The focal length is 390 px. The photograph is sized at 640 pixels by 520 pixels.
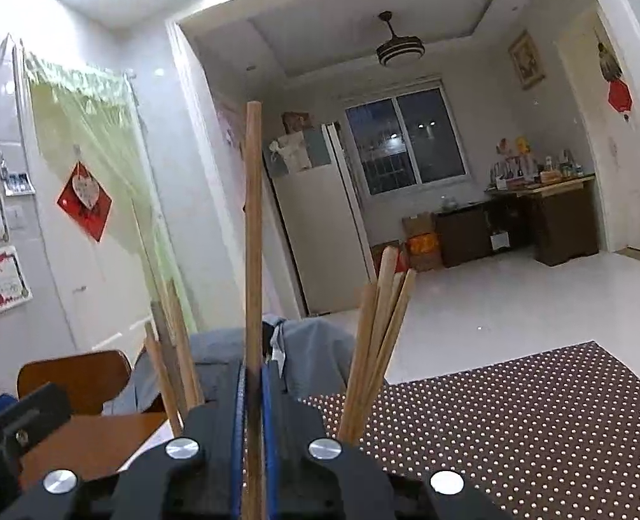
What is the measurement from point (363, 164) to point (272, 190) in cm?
151.5

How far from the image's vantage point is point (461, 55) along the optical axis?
4.208 m

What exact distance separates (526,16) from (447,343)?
11.196 ft

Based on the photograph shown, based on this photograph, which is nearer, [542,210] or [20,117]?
[20,117]

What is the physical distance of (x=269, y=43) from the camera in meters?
3.264

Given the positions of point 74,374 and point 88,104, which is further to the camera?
point 88,104

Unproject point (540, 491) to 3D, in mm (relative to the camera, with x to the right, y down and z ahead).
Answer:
(190, 181, 243)

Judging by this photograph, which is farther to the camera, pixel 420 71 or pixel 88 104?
pixel 420 71

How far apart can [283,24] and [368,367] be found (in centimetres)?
350.1

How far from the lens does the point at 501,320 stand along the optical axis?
7.960ft

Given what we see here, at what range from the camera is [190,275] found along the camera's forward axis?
2224mm

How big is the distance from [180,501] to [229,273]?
7.218ft

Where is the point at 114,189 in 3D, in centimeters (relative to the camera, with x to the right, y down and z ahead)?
(-108.0, -39.2, 187.7)

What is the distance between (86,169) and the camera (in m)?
1.675

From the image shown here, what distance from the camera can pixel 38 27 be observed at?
126.3 centimetres

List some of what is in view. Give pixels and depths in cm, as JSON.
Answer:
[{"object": "single chopstick", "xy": [254, 236], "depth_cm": 12.7}]

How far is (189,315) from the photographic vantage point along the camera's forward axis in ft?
7.248

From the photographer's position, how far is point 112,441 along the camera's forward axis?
19.32 inches
